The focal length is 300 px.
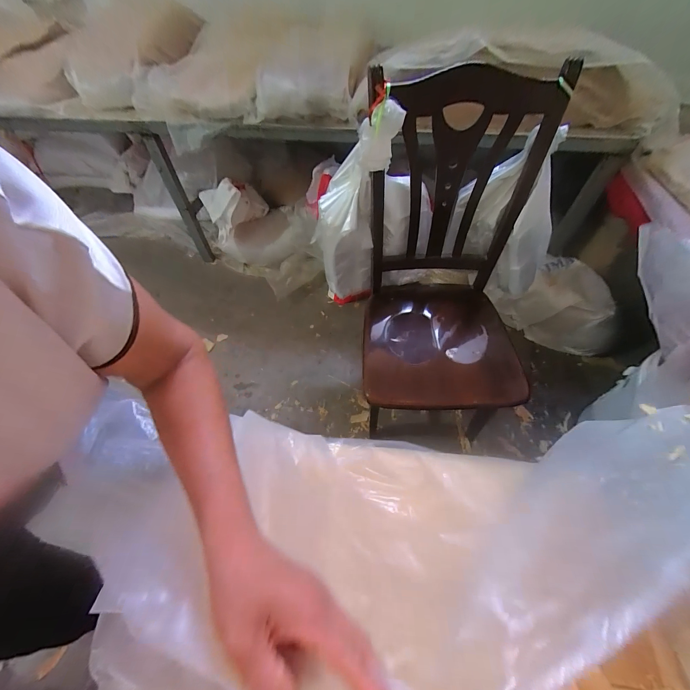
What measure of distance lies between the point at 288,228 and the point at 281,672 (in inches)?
68.17

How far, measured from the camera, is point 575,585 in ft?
0.851

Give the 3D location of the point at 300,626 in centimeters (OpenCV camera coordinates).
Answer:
(-3.0, 18.9, 20.4)

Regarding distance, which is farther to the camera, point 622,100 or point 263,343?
point 263,343

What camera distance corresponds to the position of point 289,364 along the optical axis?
52.33 inches

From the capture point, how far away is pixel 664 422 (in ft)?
1.414

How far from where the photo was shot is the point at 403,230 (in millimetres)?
861

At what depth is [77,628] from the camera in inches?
25.30

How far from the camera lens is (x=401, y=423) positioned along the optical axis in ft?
3.884

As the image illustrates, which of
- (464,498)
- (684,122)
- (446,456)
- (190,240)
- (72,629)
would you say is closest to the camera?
(464,498)

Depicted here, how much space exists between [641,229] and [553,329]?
780 mm

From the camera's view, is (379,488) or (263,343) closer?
(379,488)

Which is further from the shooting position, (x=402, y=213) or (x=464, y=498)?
(x=402, y=213)

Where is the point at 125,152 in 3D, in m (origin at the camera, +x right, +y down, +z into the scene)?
(-1.497, -1.312, 2.065)

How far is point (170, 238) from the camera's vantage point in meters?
1.793

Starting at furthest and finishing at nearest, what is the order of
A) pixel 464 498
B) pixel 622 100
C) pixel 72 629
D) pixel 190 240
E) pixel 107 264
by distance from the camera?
pixel 190 240
pixel 622 100
pixel 72 629
pixel 464 498
pixel 107 264

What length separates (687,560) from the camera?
0.797 ft

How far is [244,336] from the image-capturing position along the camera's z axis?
1451 mm

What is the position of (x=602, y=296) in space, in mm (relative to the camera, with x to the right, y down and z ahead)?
(945, -179, 1116)

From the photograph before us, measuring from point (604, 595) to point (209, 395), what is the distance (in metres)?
0.393

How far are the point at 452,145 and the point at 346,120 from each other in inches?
22.04

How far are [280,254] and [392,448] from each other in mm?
1428

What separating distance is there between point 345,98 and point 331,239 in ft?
1.901
